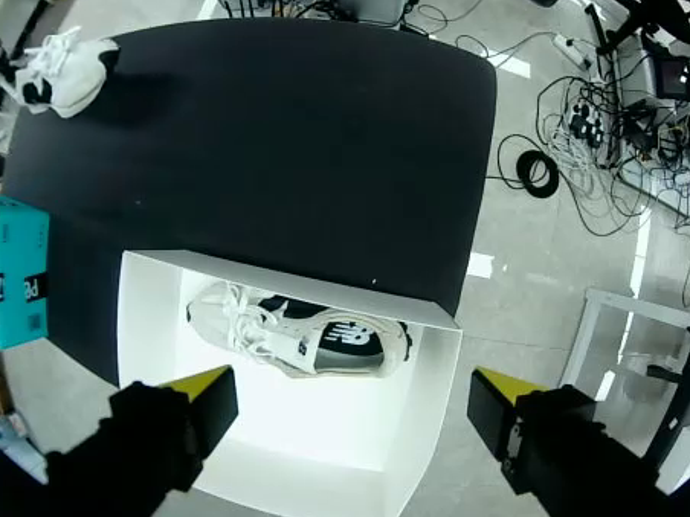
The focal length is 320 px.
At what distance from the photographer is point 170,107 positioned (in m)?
0.436

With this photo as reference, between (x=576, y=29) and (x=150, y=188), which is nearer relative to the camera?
(x=150, y=188)

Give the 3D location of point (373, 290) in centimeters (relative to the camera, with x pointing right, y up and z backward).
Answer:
(3.8, -4.2, -42.6)

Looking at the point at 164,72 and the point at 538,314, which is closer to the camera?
the point at 164,72

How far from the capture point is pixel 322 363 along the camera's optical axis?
1.172ft

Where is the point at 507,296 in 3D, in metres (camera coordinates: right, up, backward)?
(0.653, -0.153, -1.173)

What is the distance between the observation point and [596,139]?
1.023 metres

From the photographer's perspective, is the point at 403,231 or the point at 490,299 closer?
the point at 403,231

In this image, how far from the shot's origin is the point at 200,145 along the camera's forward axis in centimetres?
43.5

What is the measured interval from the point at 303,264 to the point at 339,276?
0.052 metres

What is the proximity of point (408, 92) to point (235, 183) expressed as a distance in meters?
0.279

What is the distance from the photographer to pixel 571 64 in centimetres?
106.1

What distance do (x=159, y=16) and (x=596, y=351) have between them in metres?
2.812

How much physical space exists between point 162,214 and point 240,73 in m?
0.252

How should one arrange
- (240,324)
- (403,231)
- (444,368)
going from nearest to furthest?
(444,368)
(240,324)
(403,231)

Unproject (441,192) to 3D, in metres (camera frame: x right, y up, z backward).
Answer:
(0.130, 0.089, -0.414)

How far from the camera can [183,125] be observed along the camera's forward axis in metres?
0.436

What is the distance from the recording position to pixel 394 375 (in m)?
0.431

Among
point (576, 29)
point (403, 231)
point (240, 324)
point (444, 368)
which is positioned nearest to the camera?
point (444, 368)

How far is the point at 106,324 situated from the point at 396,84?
2.102 ft

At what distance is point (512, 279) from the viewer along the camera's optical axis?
116.8 cm

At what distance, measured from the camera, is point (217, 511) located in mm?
1363

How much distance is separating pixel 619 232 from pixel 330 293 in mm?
1521
